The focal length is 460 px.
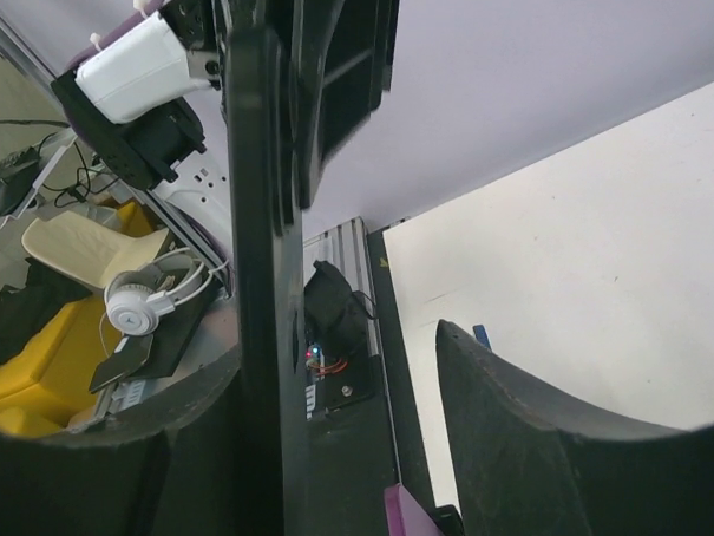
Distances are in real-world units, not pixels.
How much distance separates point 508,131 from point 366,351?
0.467m

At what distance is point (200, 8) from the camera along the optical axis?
0.885 feet

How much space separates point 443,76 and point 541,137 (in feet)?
0.718

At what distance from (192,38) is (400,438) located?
44.0 centimetres

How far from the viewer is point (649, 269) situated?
1.724 ft

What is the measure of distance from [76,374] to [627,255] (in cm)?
237.1

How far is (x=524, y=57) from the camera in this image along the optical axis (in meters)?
0.729

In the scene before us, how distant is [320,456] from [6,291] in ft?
8.073

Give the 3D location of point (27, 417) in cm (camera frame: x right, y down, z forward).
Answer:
(-147.2, 66.8, 203.7)

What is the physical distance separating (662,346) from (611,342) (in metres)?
0.046

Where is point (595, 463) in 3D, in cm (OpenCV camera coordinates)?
(2.5, 2.1, 4.8)

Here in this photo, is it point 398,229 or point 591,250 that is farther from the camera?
point 398,229

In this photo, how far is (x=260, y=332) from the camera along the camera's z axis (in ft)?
0.273

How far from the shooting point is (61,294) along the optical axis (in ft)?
7.707

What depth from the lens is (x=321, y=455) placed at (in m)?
0.555

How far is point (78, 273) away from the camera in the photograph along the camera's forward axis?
6.706 feet

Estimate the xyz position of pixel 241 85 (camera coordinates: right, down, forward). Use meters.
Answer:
(-0.022, -0.034, 0.087)

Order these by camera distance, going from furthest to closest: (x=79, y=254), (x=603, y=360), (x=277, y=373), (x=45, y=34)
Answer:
(x=79, y=254) > (x=45, y=34) > (x=603, y=360) > (x=277, y=373)

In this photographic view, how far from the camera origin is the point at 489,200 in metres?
0.754

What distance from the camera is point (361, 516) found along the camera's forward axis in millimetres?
477

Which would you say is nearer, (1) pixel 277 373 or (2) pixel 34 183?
(1) pixel 277 373

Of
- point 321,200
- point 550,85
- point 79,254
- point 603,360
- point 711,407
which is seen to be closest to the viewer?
point 711,407

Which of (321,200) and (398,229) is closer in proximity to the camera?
(398,229)
